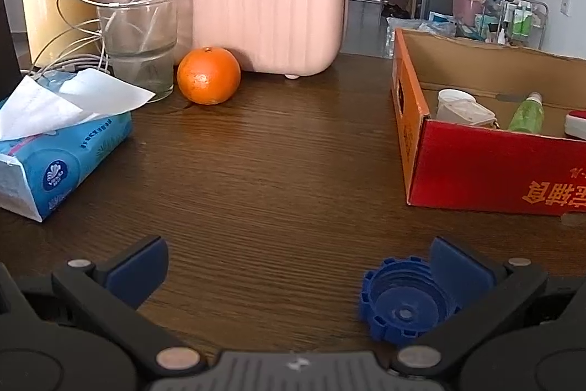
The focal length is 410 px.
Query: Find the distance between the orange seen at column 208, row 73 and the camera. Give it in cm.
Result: 38.9 centimeters
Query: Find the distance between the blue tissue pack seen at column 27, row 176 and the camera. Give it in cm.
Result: 22.7 centimeters
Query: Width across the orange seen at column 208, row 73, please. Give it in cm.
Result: 6.3 centimeters
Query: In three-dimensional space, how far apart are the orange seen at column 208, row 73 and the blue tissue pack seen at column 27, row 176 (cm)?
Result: 20.4 centimeters
